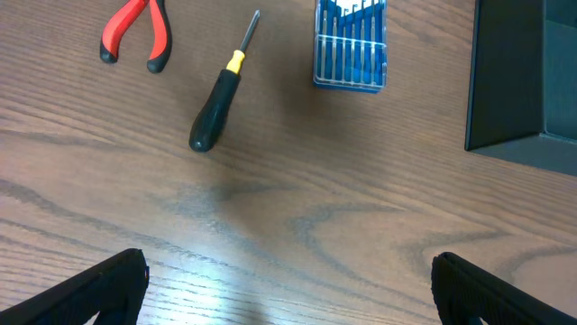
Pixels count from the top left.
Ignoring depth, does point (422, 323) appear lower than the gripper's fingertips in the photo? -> yes
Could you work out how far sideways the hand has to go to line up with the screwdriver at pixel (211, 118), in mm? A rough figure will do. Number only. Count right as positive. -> -68
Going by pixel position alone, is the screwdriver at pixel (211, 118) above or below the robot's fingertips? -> above
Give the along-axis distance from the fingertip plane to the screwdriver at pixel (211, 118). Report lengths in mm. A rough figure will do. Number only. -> 171
